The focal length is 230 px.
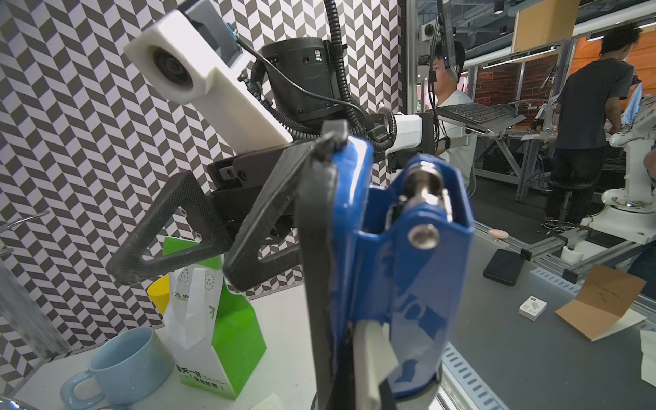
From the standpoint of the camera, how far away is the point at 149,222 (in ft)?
0.476

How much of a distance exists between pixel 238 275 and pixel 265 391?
415 millimetres

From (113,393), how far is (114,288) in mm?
275

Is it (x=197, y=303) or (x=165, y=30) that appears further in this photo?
(x=197, y=303)

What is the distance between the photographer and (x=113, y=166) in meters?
0.502

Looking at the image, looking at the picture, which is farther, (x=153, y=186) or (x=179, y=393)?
(x=153, y=186)

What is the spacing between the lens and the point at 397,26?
59.3cm

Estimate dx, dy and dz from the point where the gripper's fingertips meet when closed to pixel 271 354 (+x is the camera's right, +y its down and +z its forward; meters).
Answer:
(-0.162, 0.211, 0.381)

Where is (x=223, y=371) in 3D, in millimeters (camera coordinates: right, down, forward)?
(-209, 237, 381)

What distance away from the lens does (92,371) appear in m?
0.387

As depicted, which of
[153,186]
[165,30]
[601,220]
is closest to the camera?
[165,30]

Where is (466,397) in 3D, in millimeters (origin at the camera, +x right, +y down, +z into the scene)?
(189, 267, 369)

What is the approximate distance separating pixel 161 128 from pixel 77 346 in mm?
562

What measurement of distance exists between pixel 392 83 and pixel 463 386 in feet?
2.199

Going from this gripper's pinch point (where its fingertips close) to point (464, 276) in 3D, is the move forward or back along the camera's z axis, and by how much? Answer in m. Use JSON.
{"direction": "back", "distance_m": 0.032}

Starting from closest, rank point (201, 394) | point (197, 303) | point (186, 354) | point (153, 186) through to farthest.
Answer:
point (197, 303)
point (186, 354)
point (201, 394)
point (153, 186)

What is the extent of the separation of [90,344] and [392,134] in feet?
2.903

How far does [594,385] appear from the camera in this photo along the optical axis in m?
0.362

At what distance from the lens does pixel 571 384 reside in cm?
36.7

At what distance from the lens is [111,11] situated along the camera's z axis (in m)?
0.422

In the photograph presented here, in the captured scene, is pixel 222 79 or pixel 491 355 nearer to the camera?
pixel 222 79

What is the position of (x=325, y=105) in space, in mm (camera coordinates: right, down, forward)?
(-22, -109, 231)

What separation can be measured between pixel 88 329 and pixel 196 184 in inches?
28.98

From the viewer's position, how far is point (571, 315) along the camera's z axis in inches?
18.35

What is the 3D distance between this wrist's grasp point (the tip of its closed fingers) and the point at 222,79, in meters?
0.153

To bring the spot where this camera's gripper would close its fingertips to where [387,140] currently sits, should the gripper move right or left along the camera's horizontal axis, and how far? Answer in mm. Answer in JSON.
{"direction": "right", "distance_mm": 61}

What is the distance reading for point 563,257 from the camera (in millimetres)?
654
